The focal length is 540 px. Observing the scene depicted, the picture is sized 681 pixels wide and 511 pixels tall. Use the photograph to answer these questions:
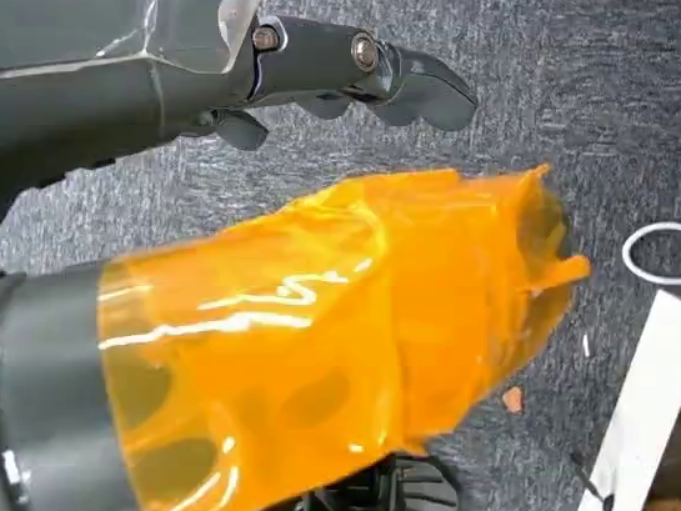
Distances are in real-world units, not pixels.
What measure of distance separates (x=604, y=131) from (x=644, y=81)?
65 millimetres

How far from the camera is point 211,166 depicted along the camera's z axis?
2.635 ft

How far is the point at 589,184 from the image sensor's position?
0.604 m

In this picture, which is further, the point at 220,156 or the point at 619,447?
the point at 220,156

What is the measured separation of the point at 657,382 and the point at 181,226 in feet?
2.140

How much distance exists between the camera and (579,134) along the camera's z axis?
1.993ft

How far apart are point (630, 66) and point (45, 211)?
915 mm

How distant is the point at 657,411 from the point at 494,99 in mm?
381

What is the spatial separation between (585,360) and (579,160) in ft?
0.748

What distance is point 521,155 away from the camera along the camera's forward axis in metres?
0.633

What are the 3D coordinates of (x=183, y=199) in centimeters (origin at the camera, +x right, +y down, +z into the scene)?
(-24.4, -8.7, 82.4)

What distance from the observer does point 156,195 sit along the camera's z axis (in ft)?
2.754

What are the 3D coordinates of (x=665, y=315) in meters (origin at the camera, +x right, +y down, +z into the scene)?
(0.321, 0.059, 0.530)

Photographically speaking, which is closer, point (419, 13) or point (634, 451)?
point (634, 451)

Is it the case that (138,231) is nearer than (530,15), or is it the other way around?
(530,15)

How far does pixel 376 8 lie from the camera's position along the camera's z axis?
2.295 ft

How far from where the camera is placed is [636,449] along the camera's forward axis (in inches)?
19.51

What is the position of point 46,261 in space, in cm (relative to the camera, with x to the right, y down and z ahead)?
(-51.7, 1.1, 93.0)

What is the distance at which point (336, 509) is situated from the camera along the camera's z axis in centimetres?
26.8

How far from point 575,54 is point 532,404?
1.343 ft

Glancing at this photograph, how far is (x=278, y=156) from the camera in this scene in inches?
29.98
